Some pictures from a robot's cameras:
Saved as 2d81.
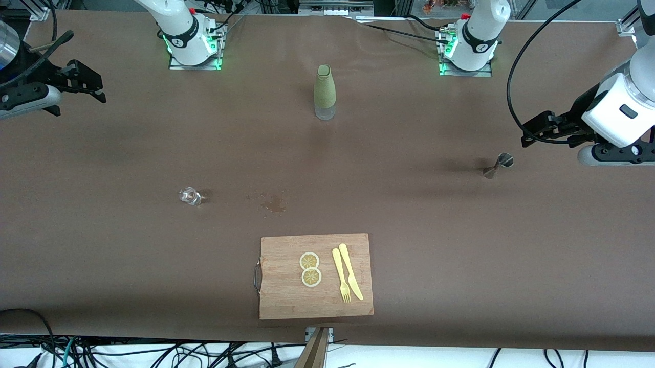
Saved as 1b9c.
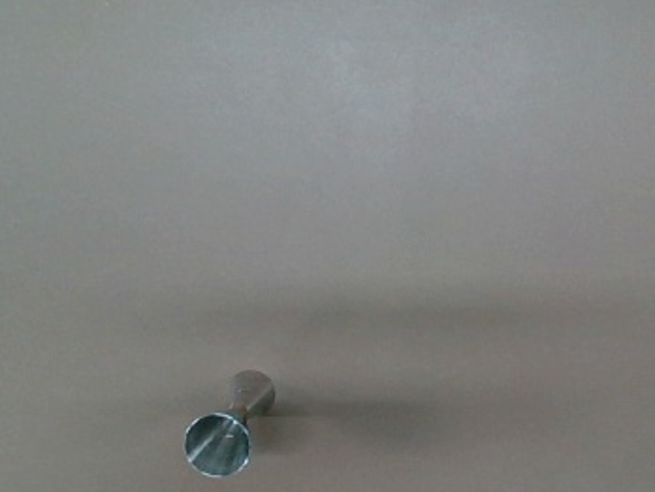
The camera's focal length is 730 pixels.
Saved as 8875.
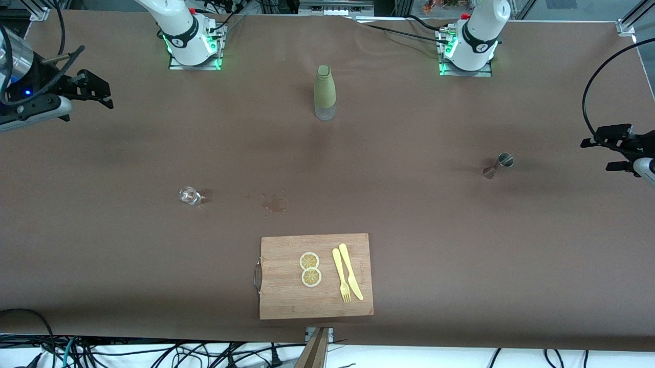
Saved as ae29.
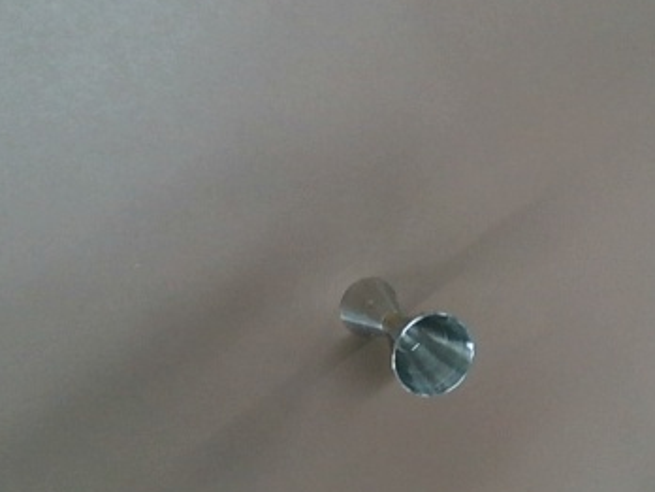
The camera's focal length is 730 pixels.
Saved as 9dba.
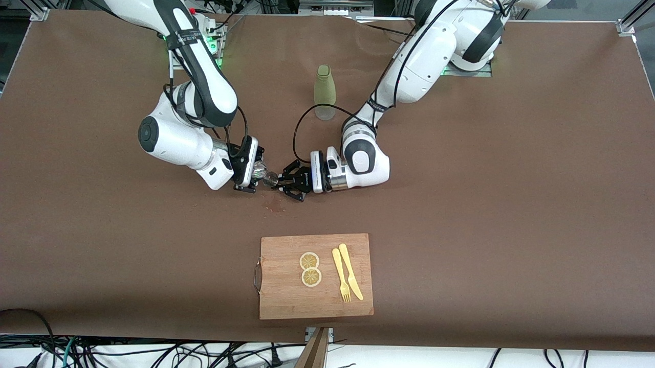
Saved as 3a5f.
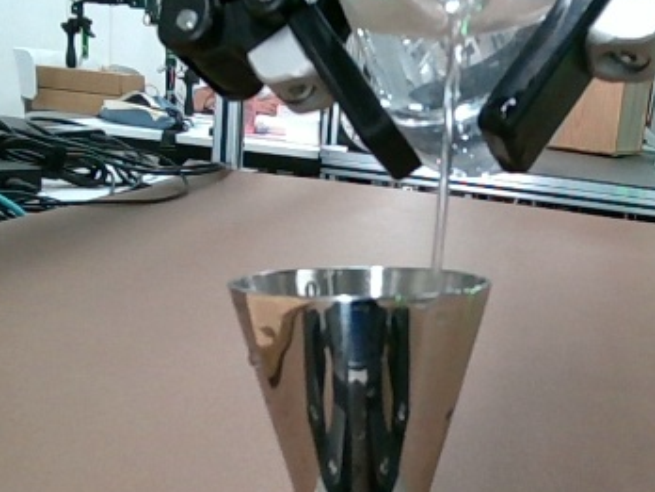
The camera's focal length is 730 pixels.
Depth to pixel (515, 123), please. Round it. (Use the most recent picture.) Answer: Depth: 7 inches.
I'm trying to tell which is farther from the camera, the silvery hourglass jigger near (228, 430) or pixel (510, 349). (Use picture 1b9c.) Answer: Pixel (510, 349) is further away.
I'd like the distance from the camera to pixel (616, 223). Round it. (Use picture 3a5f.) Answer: It's roughly 43 inches from the lens.
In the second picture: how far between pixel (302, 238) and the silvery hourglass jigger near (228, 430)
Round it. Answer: Straight line: 7 inches.
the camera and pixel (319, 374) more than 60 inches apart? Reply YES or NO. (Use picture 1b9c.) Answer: NO
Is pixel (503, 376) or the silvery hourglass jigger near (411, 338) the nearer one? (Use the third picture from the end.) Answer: The silvery hourglass jigger near (411, 338) is nearer the lens.
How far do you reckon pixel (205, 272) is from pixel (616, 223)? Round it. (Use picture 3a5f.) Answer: Close to 28 inches.
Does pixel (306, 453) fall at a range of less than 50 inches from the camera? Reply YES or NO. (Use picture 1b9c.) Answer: YES
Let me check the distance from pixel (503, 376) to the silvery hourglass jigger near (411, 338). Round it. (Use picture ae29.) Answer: About 7 inches apart.
